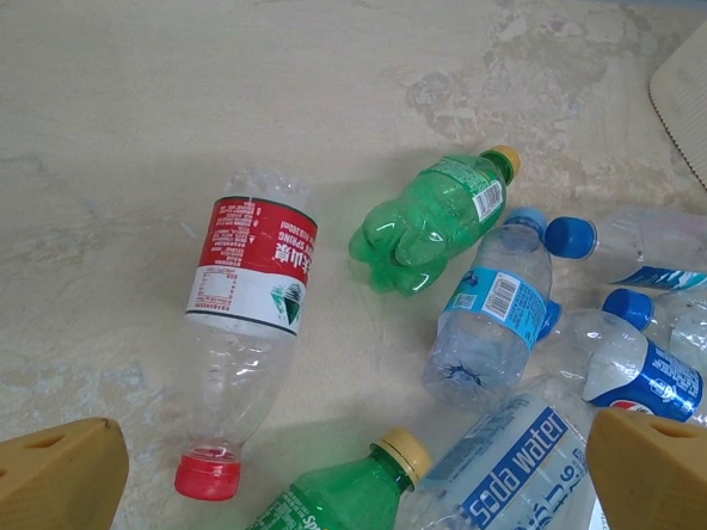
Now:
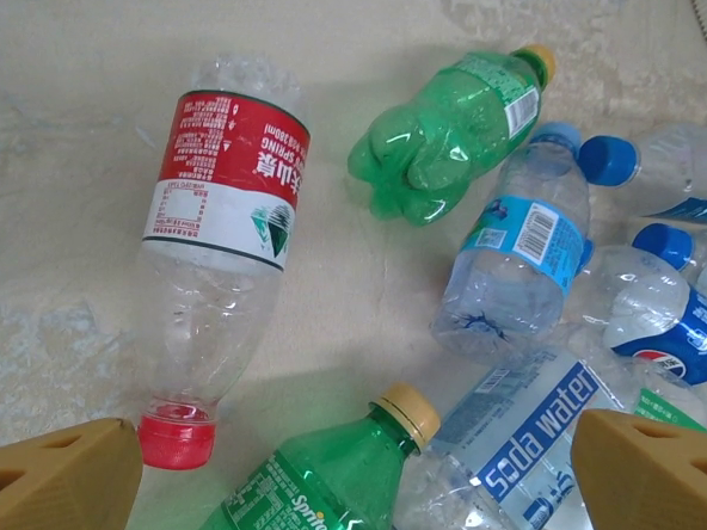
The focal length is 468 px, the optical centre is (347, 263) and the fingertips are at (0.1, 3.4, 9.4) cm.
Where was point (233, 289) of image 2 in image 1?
[256, 351]
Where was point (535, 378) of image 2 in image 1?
[511, 421]
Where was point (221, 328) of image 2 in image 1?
[246, 382]
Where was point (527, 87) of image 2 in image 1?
[490, 181]
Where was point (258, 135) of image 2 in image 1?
[276, 230]
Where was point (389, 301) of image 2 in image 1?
[388, 360]
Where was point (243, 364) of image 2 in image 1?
[263, 412]
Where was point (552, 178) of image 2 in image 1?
[518, 253]
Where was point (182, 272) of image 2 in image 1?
[216, 338]
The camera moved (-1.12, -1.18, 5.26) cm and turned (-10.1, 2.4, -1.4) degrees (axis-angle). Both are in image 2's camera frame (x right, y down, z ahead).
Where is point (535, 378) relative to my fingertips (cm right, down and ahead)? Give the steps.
In image 1: (511, 421)
Lens distortion: small
Without the rotation = (511, 421) rotated by (10.1, -2.4, 1.4) degrees = (480, 335)
Shift in x = 480 - 535 = -55 px
Pixels from centre = 480 - 347 = 133 px
Depth = (focal length * move right - pixels from centre * move ahead) / shift = (468 * (-1.12) - 133 * 5.26) / (-55) = (-524.16 - 699.58) / (-55) = -1223.74 / (-55) = 22.2 cm
Right of the camera ~ 9.0 cm
Down from the camera ~ 5.6 cm
Offset = (right, down, depth) - fingertips = (9.0, 5.6, 22.2) - (0.1, 3.4, 9.4) = (8.9, 2.2, 12.8) cm
Would closing now pinch that exact spot? no
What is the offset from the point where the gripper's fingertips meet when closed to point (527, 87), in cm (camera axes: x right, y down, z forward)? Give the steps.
In image 1: (490, 181)
Lens distortion: small
Without the rotation = (490, 181) rotated by (10.1, -2.4, 1.4) degrees = (478, 97)
Shift in x = 478 - 527 = -49 px
Pixels from centre = 478 - 347 = 131 px
Depth = (focal length * move right - pixels from centre * move ahead) / shift = (468 * (-1.12) - 131 * 5.26) / (-49) = (-524.16 - 689.06) / (-49) = -1213.22 / (-49) = 24.8 cm
Right of the camera ~ 9.6 cm
Down from the camera ~ -9.4 cm
Offset = (right, down, depth) - fingertips = (9.6, -9.4, 24.8) - (0.1, 3.4, 9.4) = (9.5, -12.8, 15.4) cm
Would closing now pinch that exact spot? no
